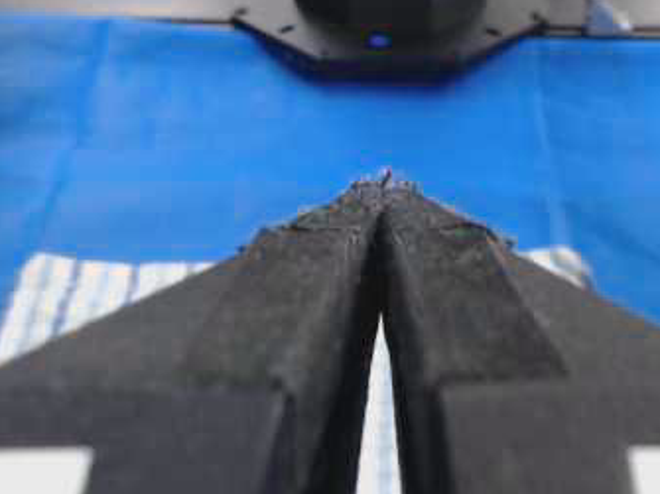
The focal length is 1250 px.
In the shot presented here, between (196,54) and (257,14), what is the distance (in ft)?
0.149

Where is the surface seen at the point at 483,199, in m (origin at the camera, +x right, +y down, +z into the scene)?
(0.079, -0.024, 0.645)

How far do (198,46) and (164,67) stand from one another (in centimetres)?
2.8

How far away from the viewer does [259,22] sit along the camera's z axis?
0.754 metres

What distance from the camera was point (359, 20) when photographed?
28.88 inches

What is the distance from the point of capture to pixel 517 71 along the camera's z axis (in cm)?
73.0

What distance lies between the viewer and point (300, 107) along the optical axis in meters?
0.711

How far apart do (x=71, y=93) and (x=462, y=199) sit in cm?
24.1

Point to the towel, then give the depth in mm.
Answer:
(77, 296), 147 mm

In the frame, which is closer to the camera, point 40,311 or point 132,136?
point 40,311

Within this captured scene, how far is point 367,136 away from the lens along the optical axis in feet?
2.262

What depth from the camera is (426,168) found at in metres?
0.666

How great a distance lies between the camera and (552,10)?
2.592 ft

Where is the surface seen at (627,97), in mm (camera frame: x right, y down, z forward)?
(170, -85, 710)

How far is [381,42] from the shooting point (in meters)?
0.731

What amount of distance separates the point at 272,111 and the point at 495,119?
4.94 inches

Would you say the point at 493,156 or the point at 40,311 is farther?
the point at 493,156
